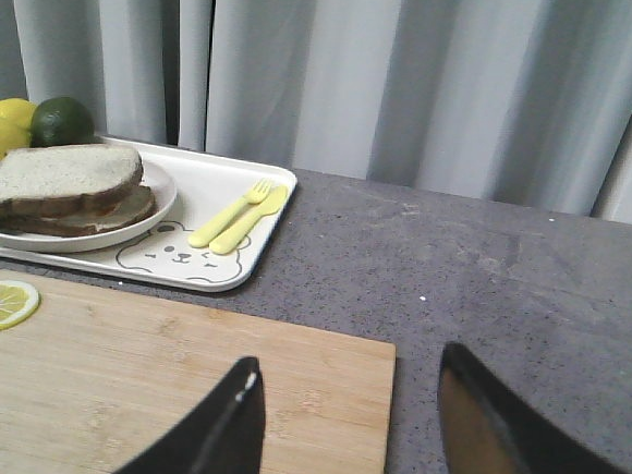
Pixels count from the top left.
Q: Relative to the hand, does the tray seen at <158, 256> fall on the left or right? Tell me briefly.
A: Hmm, left.
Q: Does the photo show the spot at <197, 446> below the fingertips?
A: Yes.
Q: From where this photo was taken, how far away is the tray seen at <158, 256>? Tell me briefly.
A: Roughly 50.2 cm.
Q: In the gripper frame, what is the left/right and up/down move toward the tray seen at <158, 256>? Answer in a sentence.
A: Move 18.0 cm to the left and 11.7 cm down.
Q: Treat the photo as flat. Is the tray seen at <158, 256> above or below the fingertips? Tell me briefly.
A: The tray seen at <158, 256> appears above the fingertips in the photo.
